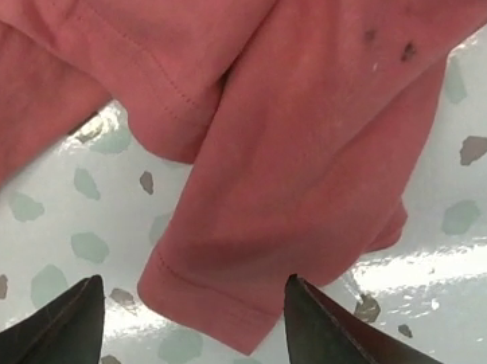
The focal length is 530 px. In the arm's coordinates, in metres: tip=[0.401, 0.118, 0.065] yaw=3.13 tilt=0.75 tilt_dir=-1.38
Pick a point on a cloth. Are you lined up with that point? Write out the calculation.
Cloth: at (272, 38)
Spot straight below the gripper: (211, 268)
Gap right in the image ~ 0.020 m
Gap up in the image ~ 0.072 m
Image right, in the arm's axes = (cos(yaw), sin(yaw)) = (cos(3.13), sin(3.13)) = (-1.000, 0.012)
Image up, in the arm's axes = (-sin(yaw), cos(yaw)) = (-0.012, -1.000)
Move = gap right * image right + gap up * image up = 0.020 * (-1.000, 0.012) + 0.072 * (-0.012, -1.000) = (-0.021, -0.072) m
Target = tip + move = (0.401, 0.118) + (-0.021, -0.072) = (0.380, 0.046) m
Distance to move = sqrt((-0.021)**2 + (-0.072)**2) = 0.075 m
Lined up (within 0.02 m)? 0.075 >= 0.02, so no
